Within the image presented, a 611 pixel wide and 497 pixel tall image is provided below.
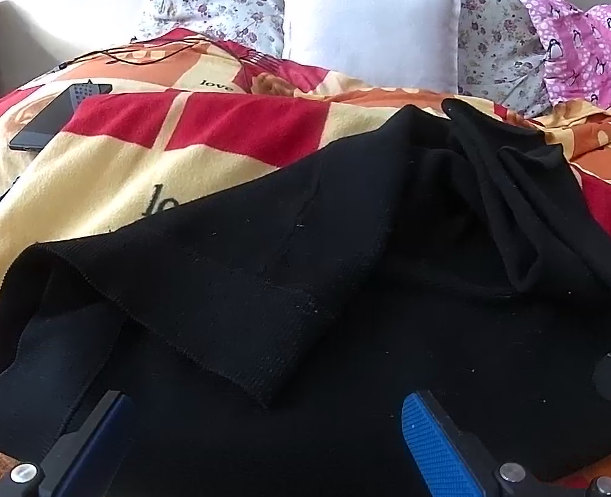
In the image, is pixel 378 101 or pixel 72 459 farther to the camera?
pixel 378 101

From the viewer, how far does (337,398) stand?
0.472 ft

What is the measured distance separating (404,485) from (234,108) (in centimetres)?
26.9

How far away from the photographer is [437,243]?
21.2 cm

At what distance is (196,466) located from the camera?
0.370 feet

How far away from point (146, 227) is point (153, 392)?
0.088 meters

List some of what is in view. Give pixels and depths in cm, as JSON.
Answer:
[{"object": "dark phone", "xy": [49, 117], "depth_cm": 37.3}, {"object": "white pillow", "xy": [372, 26], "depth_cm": 65.4}]

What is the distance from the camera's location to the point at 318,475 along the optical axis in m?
0.118

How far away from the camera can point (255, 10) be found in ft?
2.464

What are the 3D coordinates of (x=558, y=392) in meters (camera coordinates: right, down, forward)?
(0.134, 0.069, 0.153)

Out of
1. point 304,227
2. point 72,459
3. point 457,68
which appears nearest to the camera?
point 72,459

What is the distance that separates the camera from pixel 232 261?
0.588ft

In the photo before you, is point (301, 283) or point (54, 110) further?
point (54, 110)

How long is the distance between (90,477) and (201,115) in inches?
10.43

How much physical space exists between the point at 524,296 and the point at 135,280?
0.205 metres

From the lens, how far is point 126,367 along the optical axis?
13.8cm

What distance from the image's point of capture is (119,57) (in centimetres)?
62.2

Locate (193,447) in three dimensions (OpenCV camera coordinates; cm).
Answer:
(-4.0, 7.2, 11.8)
